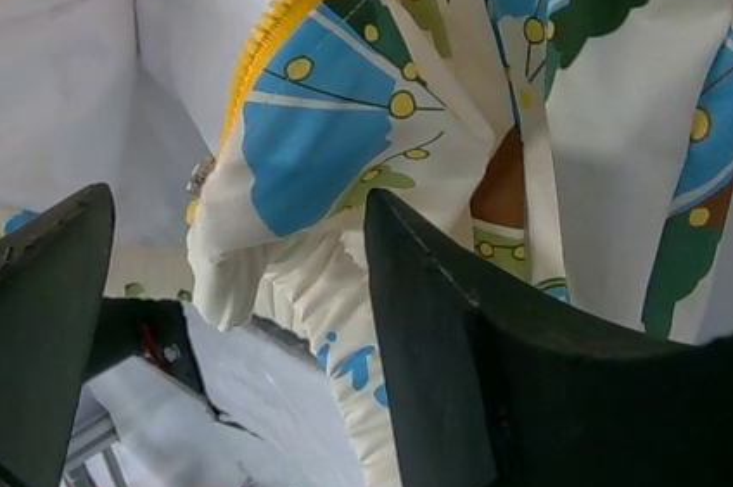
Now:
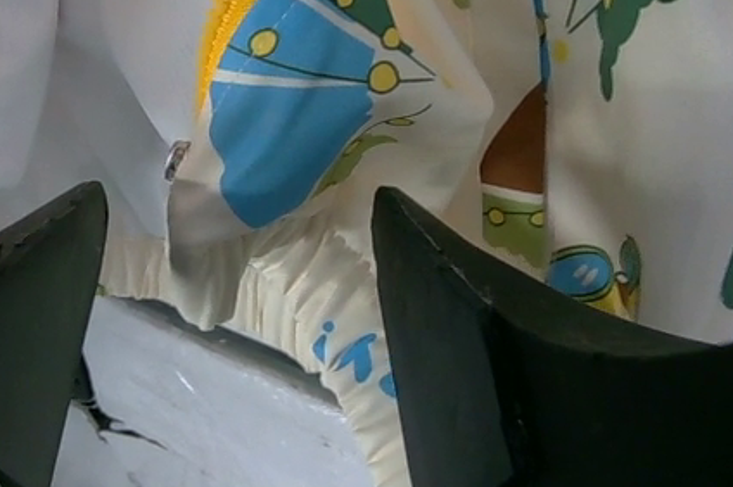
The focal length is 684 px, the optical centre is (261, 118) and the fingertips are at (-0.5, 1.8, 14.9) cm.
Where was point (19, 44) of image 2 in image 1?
[92, 87]
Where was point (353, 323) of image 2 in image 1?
[355, 335]
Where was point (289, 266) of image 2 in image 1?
[298, 279]
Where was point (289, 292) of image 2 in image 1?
[297, 303]
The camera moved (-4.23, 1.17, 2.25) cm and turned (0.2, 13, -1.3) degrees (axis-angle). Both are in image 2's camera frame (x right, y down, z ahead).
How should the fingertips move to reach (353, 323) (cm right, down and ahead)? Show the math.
Match in image 1: (355, 335)
Lens distortion: small
Corrected for the turn = (355, 335) rotated by (-0.2, -13, 1.3) degrees = (194, 337)
Parallax in x = 194 − 353 = -159 px
Pixels from centre = 194 − 261 = -67 px
Depth = (focal length × move right − pixels from centre × move ahead) ÷ parallax = (684 × (-4.23) − (-67) × 2.25) ÷ (-159) = (-2893.32 − (-150.75)) ÷ (-159) = -2742.57 ÷ (-159) = 17.2 cm
Right of the camera = (x − centre x) × depth ÷ focal length = (353 − 261) × 17.2 ÷ 684 = 2.3 cm
Down from the camera = (y − centre y) × depth ÷ focal length = (323 − 118) × 17.2 ÷ 684 = 5.2 cm
Offset = (right, down, depth) − fingertips = (2.3, 5.2, 17.2) − (-0.5, 1.8, 14.9) = (2.8, 3.4, 2.3) cm
Would closing now pinch that exact spot? no
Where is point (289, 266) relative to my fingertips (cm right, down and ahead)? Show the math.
Match in image 1: (298, 279)
Lens distortion: small
Corrected for the turn = (298, 279) rotated by (-0.2, -13, 1.3) degrees = (138, 283)
Parallax in x = 138 − 289 = -151 px
Pixels from centre = 138 − 261 = -123 px
Depth = (focal length × move right − pixels from centre × move ahead) ÷ parallax = (684 × (-4.23) − (-123) × 2.25) ÷ (-151) = (-2893.32 − (-276.75)) ÷ (-151) = -2616.57 ÷ (-151) = 17.3 cm
Right of the camera = (x − centre x) × depth ÷ focal length = (289 − 261) × 17.3 ÷ 684 = 0.7 cm
Down from the camera = (y − centre y) × depth ÷ focal length = (266 − 118) × 17.3 ÷ 684 = 3.7 cm
Offset = (right, down, depth) − fingertips = (0.7, 3.7, 17.3) − (-0.5, 1.8, 14.9) = (1.2, 1.9, 2.4) cm
Would closing now pinch that exact spot? no
